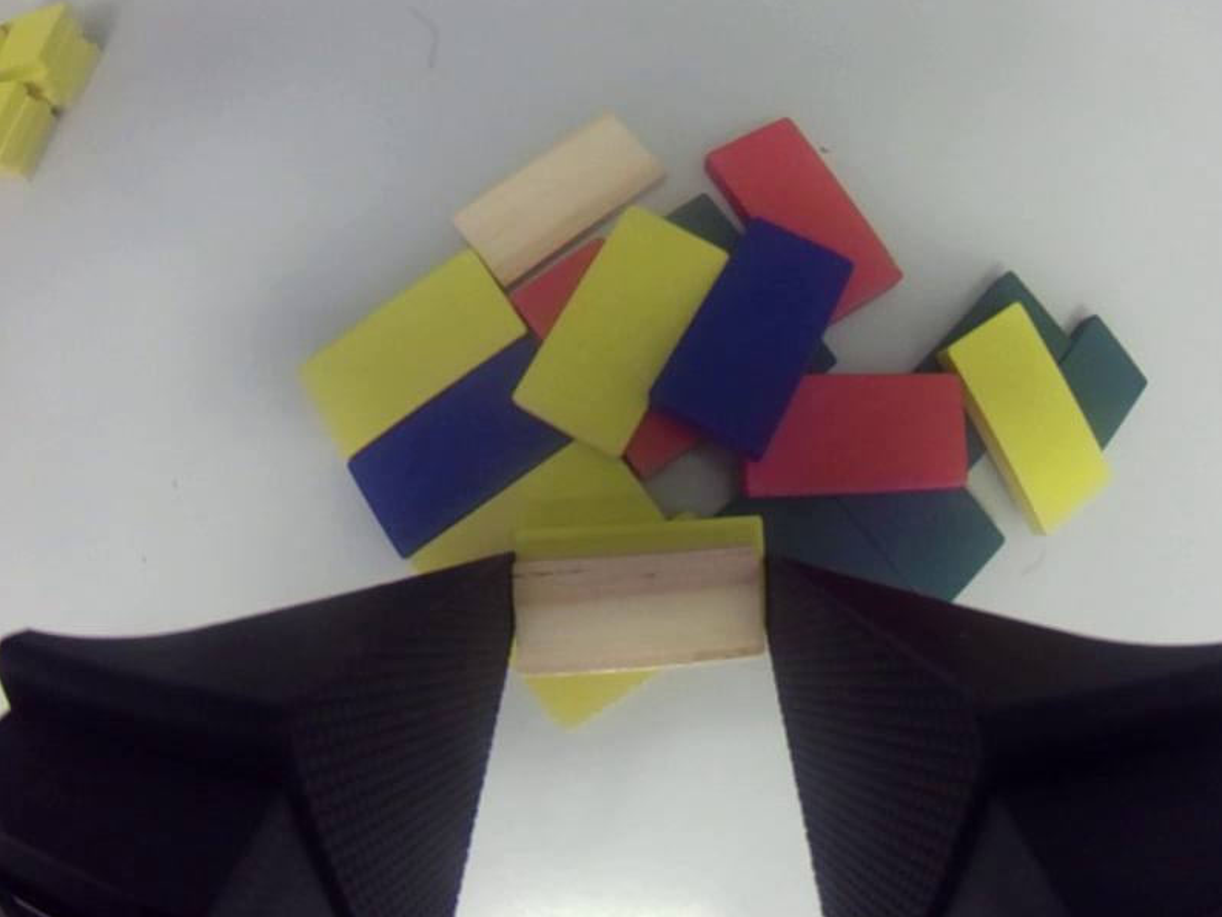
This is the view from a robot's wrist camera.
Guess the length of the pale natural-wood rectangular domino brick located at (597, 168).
3.9 cm
